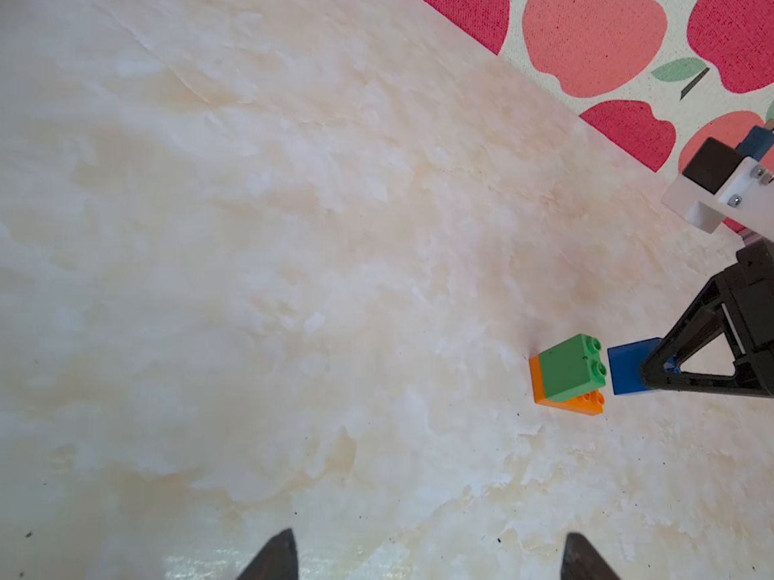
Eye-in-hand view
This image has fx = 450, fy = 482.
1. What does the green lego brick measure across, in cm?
about 4.1 cm
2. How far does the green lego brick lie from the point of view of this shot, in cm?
about 29.2 cm
